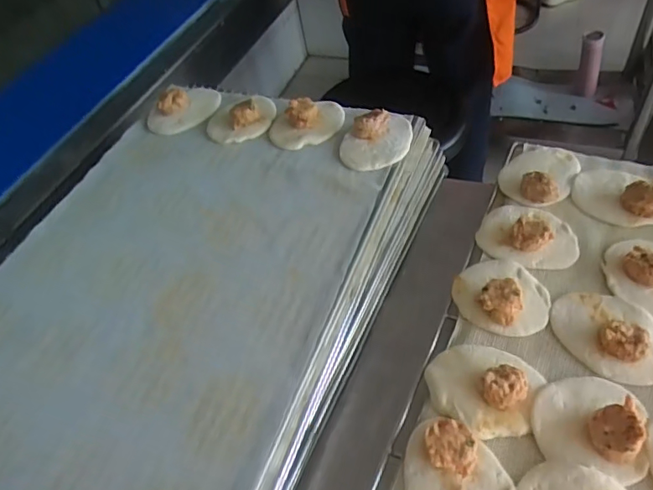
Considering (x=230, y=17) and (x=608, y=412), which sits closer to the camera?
(x=608, y=412)

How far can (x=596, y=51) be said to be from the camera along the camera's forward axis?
1.628 metres

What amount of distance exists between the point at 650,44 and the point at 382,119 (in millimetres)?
1542

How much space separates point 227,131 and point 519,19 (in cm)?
206.7

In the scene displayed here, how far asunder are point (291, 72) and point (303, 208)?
1.847 metres

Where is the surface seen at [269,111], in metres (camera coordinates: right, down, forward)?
(-0.078, -0.185, 0.709)

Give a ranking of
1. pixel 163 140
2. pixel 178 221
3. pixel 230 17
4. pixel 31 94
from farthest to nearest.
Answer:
pixel 230 17 → pixel 31 94 → pixel 163 140 → pixel 178 221

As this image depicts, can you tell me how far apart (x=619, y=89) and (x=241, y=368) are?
1.867 metres

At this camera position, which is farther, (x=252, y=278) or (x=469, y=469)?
(x=252, y=278)

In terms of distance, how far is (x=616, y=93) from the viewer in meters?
1.765

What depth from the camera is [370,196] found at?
0.582m

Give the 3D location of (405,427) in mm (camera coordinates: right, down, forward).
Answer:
(70, 162, 447)

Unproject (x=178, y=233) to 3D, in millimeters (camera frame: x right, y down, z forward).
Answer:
(-168, -13, 592)

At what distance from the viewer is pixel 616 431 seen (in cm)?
38.5

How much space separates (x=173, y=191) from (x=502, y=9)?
820 millimetres

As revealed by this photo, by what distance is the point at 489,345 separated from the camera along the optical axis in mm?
479

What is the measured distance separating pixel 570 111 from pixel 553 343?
1.506 m

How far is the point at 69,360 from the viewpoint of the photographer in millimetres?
518

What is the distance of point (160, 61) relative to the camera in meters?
0.902

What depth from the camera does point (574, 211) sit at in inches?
22.59

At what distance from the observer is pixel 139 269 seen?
55.9 cm

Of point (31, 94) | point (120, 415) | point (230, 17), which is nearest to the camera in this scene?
point (120, 415)

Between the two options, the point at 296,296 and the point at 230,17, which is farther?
the point at 230,17
